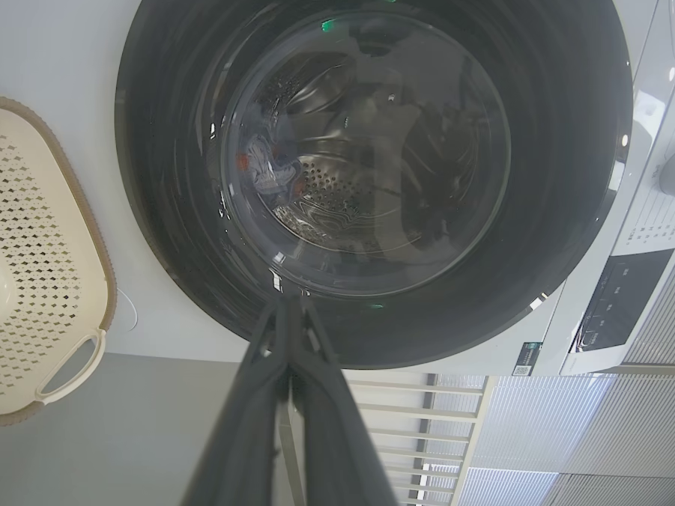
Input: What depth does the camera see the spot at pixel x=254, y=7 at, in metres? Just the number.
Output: 0.279
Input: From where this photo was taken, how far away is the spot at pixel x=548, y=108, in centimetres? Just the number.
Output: 30.4
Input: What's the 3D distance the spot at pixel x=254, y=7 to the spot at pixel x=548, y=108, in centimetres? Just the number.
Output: 24.9
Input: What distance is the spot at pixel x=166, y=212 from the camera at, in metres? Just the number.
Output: 0.354
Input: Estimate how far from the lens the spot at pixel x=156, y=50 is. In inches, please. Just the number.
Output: 11.1
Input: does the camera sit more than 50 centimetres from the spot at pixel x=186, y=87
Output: no
